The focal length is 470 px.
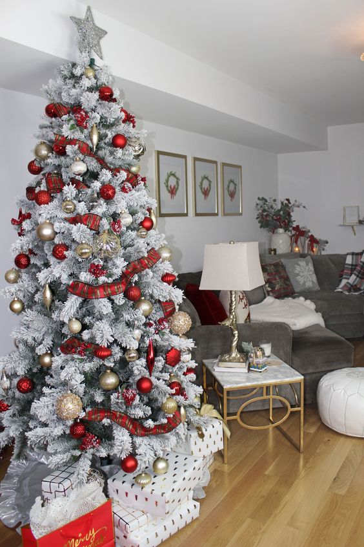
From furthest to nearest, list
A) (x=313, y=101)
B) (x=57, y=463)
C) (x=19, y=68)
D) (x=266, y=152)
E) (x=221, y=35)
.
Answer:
(x=266, y=152) → (x=313, y=101) → (x=221, y=35) → (x=19, y=68) → (x=57, y=463)

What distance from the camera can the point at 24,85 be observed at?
2.71 metres

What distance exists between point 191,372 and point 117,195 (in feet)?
3.21

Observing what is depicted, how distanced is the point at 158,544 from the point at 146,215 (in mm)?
1464

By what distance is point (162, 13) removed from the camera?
2.62 metres

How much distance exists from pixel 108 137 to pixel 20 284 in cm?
81

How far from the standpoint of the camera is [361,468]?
244 cm

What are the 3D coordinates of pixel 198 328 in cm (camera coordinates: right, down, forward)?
(11, 36, 304)

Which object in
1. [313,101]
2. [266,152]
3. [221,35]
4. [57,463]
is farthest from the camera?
[266,152]

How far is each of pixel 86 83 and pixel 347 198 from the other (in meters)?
4.81

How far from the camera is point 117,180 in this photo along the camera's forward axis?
7.11 feet

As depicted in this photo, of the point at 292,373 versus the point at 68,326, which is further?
the point at 292,373

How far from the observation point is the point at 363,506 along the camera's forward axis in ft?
6.99

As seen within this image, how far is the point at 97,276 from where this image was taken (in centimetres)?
204

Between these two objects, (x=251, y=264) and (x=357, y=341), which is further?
(x=357, y=341)

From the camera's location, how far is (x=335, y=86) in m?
4.19

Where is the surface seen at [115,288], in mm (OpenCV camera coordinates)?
(-290, 66, 2045)

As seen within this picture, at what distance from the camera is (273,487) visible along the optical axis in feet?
7.55

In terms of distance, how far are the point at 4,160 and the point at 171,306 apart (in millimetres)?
1383

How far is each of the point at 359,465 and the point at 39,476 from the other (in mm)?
1653

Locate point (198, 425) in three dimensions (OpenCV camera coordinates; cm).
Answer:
(8, 76, 235)

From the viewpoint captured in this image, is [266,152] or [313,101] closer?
[313,101]

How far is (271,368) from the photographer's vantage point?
2.74m
